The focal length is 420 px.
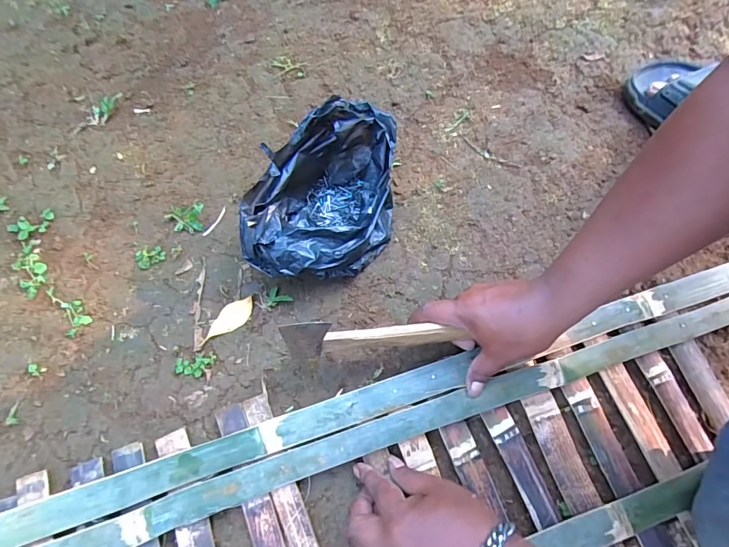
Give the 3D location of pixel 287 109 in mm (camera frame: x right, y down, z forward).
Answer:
(-112, -240, 615)

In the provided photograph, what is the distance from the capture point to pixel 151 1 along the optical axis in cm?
70.9

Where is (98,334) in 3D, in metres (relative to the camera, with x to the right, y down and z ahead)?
(-0.307, 0.071, 0.492)

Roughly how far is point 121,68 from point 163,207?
0.28 m

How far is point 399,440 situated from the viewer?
426 millimetres

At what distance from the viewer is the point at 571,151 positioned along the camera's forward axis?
0.58 m

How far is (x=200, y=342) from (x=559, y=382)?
0.40 m

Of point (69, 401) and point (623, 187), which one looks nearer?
point (623, 187)

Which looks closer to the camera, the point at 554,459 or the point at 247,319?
the point at 554,459

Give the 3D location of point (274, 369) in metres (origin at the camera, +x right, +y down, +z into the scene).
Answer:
(-0.100, 0.107, 0.474)

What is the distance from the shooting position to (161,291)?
20.06 inches

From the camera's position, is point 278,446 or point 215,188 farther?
point 215,188

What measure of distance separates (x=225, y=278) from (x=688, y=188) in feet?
1.50

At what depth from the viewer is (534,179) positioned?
1.845 ft

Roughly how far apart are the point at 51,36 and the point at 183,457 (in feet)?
2.31

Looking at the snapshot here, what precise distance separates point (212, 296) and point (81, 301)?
0.520 ft

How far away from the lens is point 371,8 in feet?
2.23

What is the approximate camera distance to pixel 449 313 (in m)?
0.41

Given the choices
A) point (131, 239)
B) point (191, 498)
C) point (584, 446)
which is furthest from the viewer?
point (131, 239)

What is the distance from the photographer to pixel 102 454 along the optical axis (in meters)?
0.45

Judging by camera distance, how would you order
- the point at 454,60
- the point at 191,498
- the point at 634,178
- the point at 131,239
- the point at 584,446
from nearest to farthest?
the point at 634,178, the point at 191,498, the point at 584,446, the point at 131,239, the point at 454,60

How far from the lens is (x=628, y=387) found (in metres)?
0.46

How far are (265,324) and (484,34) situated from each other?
1.834ft
